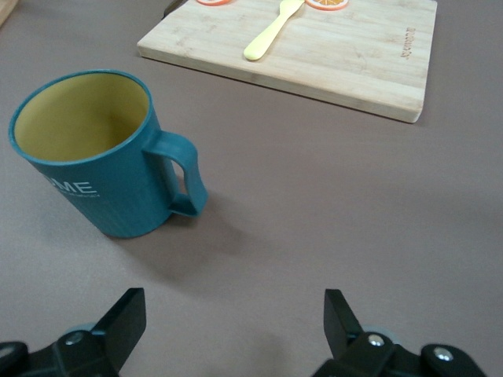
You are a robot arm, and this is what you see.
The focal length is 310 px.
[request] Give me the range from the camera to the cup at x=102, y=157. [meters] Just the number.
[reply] 0.161
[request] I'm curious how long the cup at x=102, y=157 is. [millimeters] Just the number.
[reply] 126
